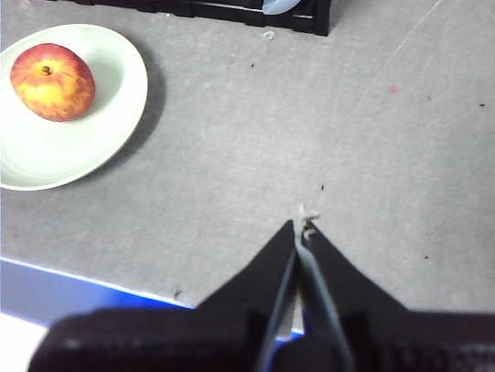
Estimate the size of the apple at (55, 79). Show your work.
True span ≈ 6.7 cm
Endpoints: (28, 107), (79, 56)
Apparent span = √((79 - 28)² + (107 - 56)²) = 72 px
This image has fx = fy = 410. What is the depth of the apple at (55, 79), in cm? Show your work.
Distance from the camera = focal length · true span / apparent span = 410 · 6.7 / 72 = 38.2 cm
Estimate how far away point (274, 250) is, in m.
0.105
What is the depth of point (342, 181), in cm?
40.3
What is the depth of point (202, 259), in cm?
38.0
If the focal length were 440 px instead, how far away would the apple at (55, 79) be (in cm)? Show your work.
Distance from the camera = focal length · true span / apparent span = 440 · 6.7 / 72 = 40.9 cm
